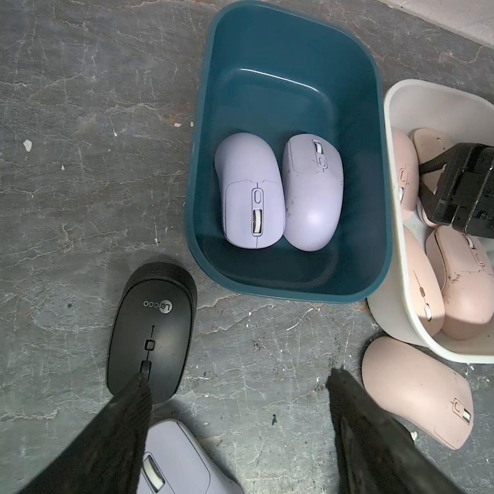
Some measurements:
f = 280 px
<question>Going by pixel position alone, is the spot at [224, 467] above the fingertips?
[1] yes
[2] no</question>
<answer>2</answer>
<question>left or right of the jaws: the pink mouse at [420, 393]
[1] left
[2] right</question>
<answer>2</answer>
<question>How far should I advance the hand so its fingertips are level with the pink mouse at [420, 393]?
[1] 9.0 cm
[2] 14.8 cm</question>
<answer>1</answer>
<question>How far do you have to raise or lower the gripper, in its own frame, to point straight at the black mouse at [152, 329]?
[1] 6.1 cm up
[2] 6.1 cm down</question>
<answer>2</answer>
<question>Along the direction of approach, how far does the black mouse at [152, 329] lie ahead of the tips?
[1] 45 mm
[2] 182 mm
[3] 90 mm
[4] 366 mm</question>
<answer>3</answer>
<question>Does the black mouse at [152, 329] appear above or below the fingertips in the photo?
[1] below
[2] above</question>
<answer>2</answer>
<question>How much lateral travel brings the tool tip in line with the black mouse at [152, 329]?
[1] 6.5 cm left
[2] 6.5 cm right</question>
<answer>1</answer>
